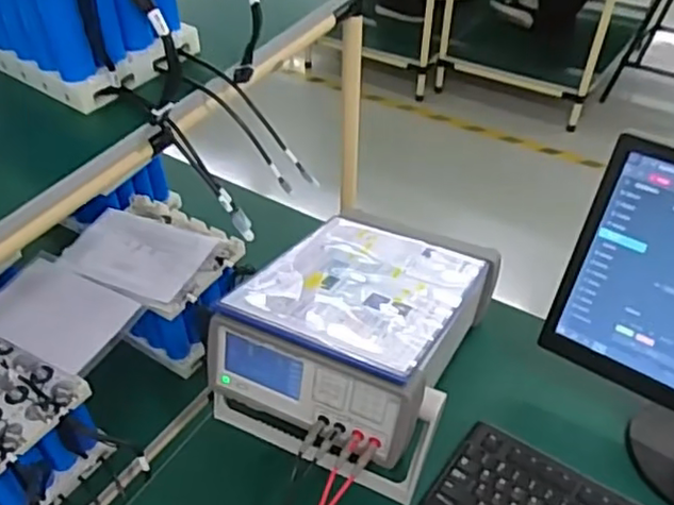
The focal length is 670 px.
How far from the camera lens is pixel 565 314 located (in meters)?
0.789

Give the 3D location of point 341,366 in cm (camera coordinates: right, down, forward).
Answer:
(0.2, 11.6, 65.9)

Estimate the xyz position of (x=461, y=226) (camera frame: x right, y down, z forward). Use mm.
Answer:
(442, -77, 2528)

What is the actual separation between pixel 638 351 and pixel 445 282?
21.9 centimetres

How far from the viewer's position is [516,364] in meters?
0.903

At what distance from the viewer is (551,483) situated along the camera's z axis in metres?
0.747

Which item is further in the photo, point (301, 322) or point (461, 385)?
point (461, 385)

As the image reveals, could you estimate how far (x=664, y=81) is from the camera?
2624 millimetres

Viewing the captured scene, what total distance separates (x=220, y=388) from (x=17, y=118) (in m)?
0.482

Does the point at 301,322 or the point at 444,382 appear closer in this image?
the point at 301,322

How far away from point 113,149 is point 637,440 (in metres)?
0.686

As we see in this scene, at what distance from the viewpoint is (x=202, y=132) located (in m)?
2.240

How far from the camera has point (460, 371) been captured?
897mm

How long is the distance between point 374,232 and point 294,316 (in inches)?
9.90

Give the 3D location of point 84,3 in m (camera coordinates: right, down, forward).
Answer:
(-0.253, -0.243, 0.676)

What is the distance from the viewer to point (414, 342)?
2.248 feet

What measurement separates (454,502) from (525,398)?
7.87 inches

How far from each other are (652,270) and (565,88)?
196.4 centimetres

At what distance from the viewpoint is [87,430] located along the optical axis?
866mm

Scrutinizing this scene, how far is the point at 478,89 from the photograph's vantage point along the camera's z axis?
8.904 ft
